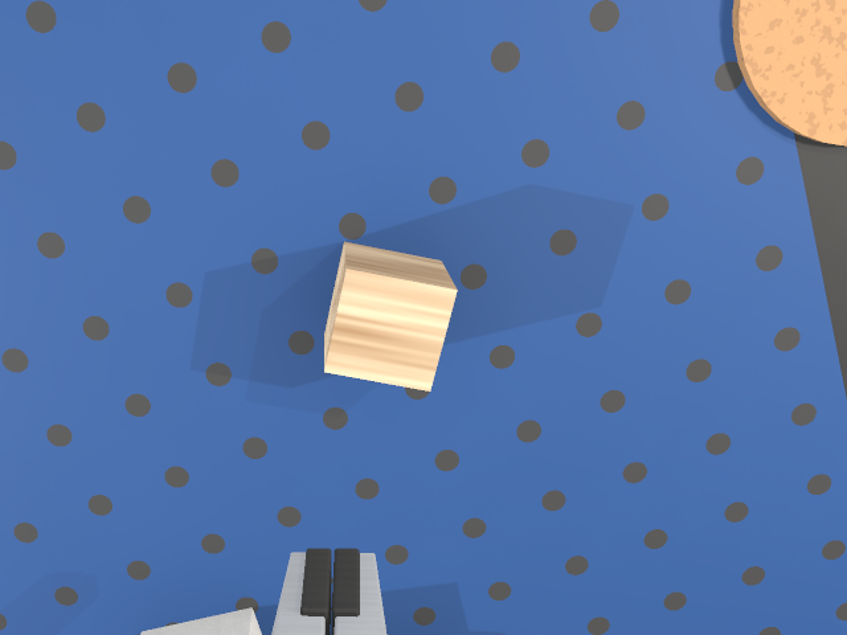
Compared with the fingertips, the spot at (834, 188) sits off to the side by 17 centimeters to the right.
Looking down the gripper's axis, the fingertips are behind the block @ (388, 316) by 8 centimeters.
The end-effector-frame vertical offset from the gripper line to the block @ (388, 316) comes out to 3 centimeters up.
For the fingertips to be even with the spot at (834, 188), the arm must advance 12 centimeters.
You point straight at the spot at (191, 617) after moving 6 centimeters to the left and 11 centimeters down.
